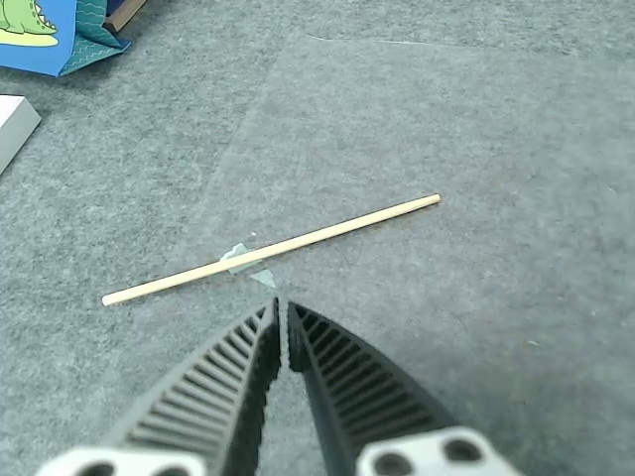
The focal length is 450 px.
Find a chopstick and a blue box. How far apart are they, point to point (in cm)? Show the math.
Chopstick: pixel (273, 249), depth: about 24.8 cm
Blue box: pixel (60, 34), depth: about 32.8 cm
Offset in the image plane: about 22.5 cm
Depth offset = 32.8 - 24.8 = 8.0 cm
Total distance = sqrt(offset in the image plane^2 + depth offset^2) = sqrt(22.5^2 + 8.0^2) = 23.9 cm
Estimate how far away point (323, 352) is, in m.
0.11
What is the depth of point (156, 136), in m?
0.31
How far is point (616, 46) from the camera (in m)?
0.32
